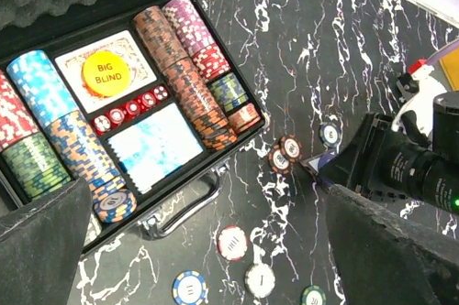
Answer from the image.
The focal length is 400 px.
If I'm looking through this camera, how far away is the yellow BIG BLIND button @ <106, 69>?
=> Depth: 41.4 cm.
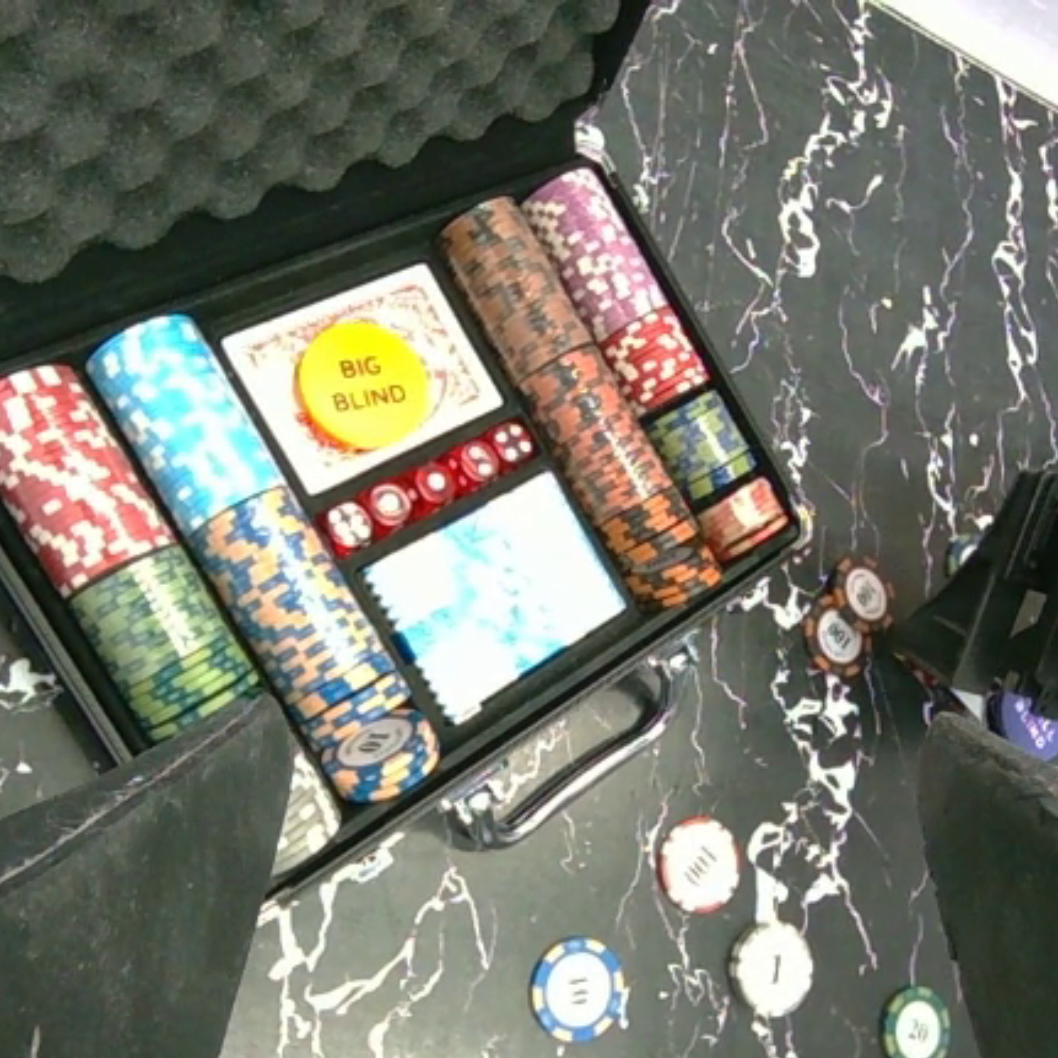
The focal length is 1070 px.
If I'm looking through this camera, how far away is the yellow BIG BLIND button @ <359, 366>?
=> Depth: 39.6 cm.
